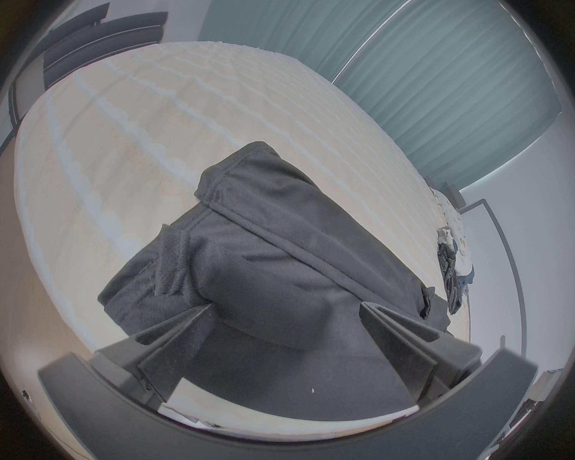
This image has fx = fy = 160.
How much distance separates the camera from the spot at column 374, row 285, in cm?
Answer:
16.1 cm.
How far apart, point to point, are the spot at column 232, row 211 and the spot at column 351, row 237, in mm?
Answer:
It's about 132 mm.
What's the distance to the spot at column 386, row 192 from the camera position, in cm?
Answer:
33.0 cm from the camera.
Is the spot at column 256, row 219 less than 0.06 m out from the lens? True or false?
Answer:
false
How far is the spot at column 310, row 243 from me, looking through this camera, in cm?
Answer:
The camera is 14.3 cm from the spot at column 310, row 243.
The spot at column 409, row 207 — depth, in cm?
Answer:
Approximately 40.0 cm.
